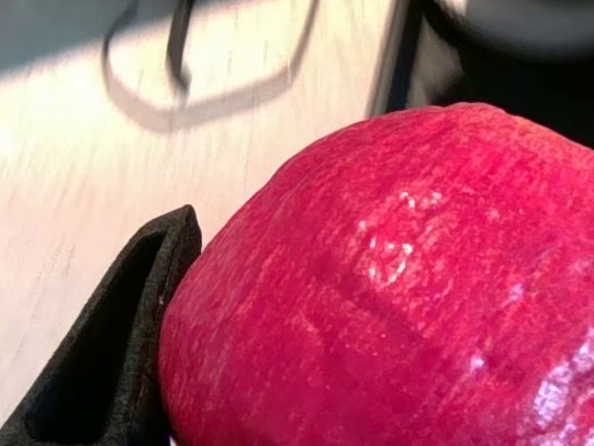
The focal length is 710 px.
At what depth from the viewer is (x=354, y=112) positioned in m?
0.30

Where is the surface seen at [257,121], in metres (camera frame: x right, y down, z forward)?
(-0.017, -0.043, 0.306)

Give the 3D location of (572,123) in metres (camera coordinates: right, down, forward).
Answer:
(0.108, -0.039, 0.274)

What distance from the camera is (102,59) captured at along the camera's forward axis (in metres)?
0.34

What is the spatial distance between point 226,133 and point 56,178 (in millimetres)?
74

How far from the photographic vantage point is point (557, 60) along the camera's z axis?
0.29m

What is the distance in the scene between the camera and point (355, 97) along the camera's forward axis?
0.30 m

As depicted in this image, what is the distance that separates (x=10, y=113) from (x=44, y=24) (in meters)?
0.06

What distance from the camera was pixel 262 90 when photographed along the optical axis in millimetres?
315

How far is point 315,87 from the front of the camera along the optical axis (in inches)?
12.23

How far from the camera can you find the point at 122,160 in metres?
0.31

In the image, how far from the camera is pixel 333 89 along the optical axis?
30.9 cm

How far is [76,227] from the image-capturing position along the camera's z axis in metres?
0.29

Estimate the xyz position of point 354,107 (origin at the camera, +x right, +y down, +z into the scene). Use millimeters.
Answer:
(24, -49, 301)
